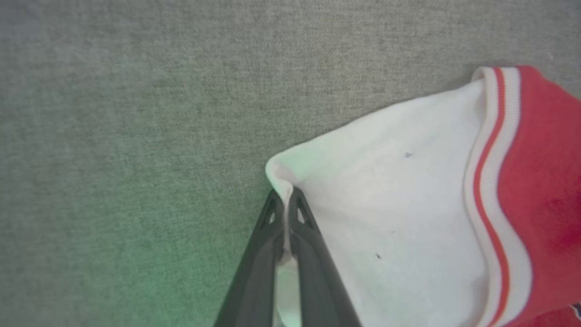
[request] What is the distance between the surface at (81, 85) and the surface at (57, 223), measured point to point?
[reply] Looks like 0.050 m.
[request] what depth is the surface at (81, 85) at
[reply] It's about 0.069 m away.
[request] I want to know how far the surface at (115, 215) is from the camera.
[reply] Estimated at 0.078 m.
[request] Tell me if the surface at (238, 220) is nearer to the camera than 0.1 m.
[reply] Yes
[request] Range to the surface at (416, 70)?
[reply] I'd estimate 0.087 m.
